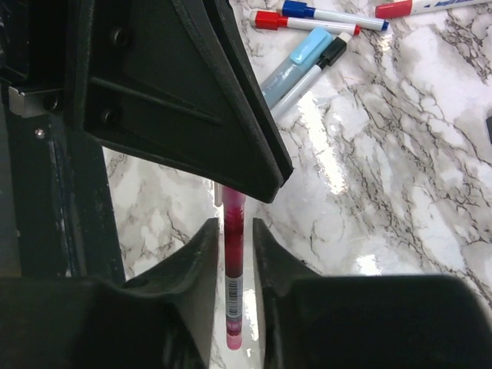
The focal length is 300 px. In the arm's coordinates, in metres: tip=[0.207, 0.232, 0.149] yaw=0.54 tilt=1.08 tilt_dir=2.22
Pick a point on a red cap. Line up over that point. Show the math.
Red cap: pixel (262, 19)
Going straight down, the gripper lands at: (235, 226)
Error right in the image ≈ -0.003 m
Error up in the image ≈ 0.217 m
Image right, in the arm's axes = (cos(yaw), sin(yaw)) = (cos(0.54), sin(0.54)) = (0.858, 0.514)
Image up, in the arm's axes = (-sin(yaw), cos(yaw)) = (-0.514, 0.858)
Move = error right * image right + error up * image up = -0.003 * (0.858, 0.514) + 0.217 * (-0.514, 0.858) = (-0.114, 0.185) m
New position = tip + move = (0.207, 0.232) + (-0.114, 0.185) = (0.093, 0.417) m
Distance to move = sqrt((-0.114)^2 + 0.185^2) = 0.217 m
Lined up already (within 0.02 m)? 0.217 >= 0.02, so no
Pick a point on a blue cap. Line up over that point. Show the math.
Blue cap: pixel (313, 45)
Going straight down, the gripper lands at: (235, 226)
Error right in the image ≈ 0.046 m
Error up in the image ≈ 0.175 m
Image right, in the arm's axes = (cos(yaw), sin(yaw)) = (cos(0.54), sin(0.54)) = (0.858, 0.514)
Image up, in the arm's axes = (-sin(yaw), cos(yaw)) = (-0.514, 0.858)
Move = error right * image right + error up * image up = 0.046 * (0.858, 0.514) + 0.175 * (-0.514, 0.858) = (-0.050, 0.174) m
New position = tip + move = (0.207, 0.232) + (-0.050, 0.174) = (0.157, 0.406) m
Distance to move = sqrt((-0.050)^2 + 0.174^2) = 0.181 m
Lined up already (within 0.02 m)? 0.181 >= 0.02, so no
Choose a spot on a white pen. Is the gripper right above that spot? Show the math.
White pen: pixel (337, 48)
Going straight down, the gripper lands at: (235, 226)
Error right in the image ≈ 0.068 m
Error up in the image ≈ 0.174 m
Image right, in the arm's axes = (cos(yaw), sin(yaw)) = (cos(0.54), sin(0.54)) = (0.858, 0.514)
Image up, in the arm's axes = (-sin(yaw), cos(yaw)) = (-0.514, 0.858)
Move = error right * image right + error up * image up = 0.068 * (0.858, 0.514) + 0.174 * (-0.514, 0.858) = (-0.031, 0.184) m
New position = tip + move = (0.207, 0.232) + (-0.031, 0.184) = (0.176, 0.416) m
Distance to move = sqrt((-0.031)^2 + 0.184^2) = 0.187 m
Lined up (within 0.02 m)? 0.187 >= 0.02, so no
